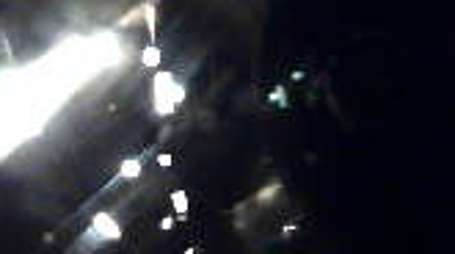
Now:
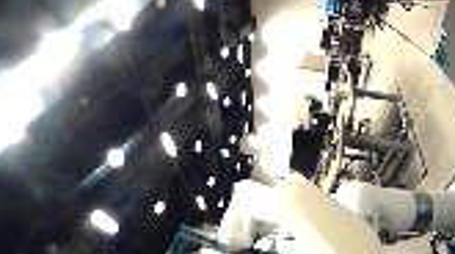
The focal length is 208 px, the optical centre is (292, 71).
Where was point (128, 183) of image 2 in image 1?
[140, 195]
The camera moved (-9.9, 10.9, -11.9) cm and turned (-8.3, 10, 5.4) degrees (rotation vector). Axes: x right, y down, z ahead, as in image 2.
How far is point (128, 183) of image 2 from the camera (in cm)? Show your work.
Same point in image 1: (140, 195)
Lens distortion: too large to triangulate
Estimated depth ~ 271.5 cm
